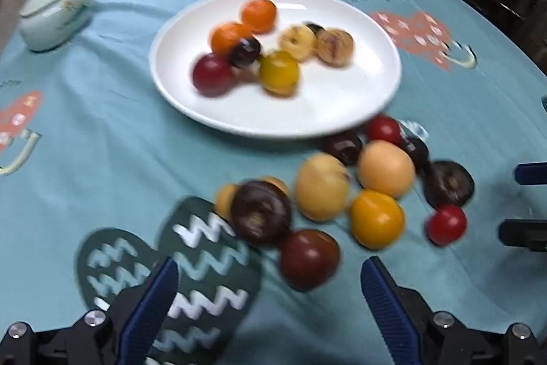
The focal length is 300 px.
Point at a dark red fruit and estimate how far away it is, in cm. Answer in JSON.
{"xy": [309, 258], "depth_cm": 16.6}
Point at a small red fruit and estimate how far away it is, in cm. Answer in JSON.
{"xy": [446, 224], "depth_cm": 18.4}
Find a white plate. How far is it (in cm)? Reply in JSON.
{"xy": [316, 102], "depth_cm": 26.4}
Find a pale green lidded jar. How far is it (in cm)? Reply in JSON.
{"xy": [52, 16], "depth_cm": 29.8}
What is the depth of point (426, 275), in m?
0.188
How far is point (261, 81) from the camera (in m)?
0.251
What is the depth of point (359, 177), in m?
0.215
